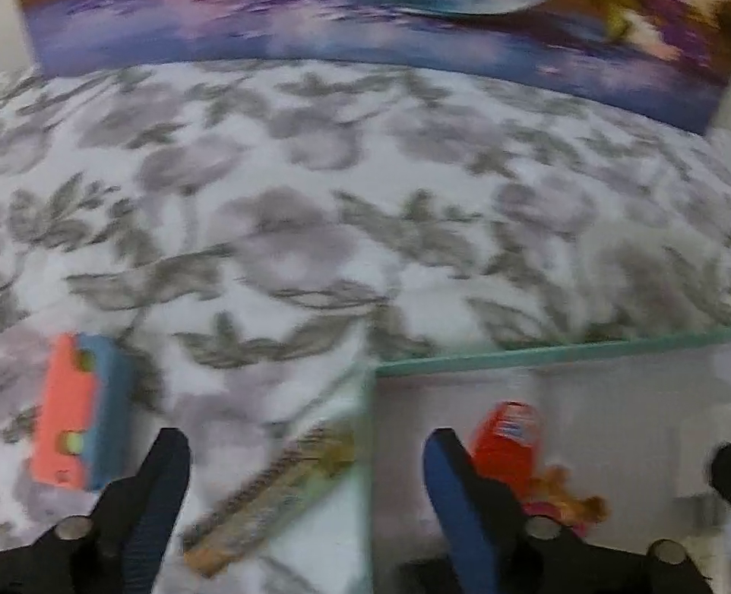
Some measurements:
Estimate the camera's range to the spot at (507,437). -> 169 mm
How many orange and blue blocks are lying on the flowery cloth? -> There is one orange and blue block on the cloth.
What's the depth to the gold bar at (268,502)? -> 164 mm
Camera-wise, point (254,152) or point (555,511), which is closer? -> point (555,511)
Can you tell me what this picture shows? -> A robot gripper's dark fingers hover over a floral cloth with a two-coloured block, a brownish-gold bar and a green-rimmed bin holding a red item and other small things.
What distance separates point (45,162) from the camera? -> 251 mm
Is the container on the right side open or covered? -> Open at the top
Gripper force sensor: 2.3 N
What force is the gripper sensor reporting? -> The gripper force sensor is reporting 2.3 N.
